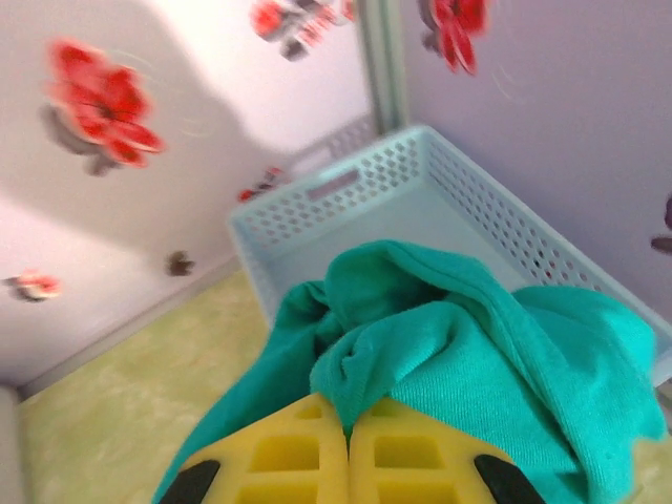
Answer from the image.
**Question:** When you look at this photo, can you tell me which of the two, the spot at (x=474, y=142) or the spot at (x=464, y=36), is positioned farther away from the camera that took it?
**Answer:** The spot at (x=474, y=142).

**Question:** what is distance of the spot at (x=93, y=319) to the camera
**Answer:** 18.9 inches.

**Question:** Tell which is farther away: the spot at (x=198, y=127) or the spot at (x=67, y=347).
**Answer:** The spot at (x=67, y=347).

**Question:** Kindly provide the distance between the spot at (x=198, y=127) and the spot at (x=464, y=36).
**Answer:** 10.6 inches.

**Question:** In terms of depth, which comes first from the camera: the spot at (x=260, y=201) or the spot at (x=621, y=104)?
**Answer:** The spot at (x=621, y=104).

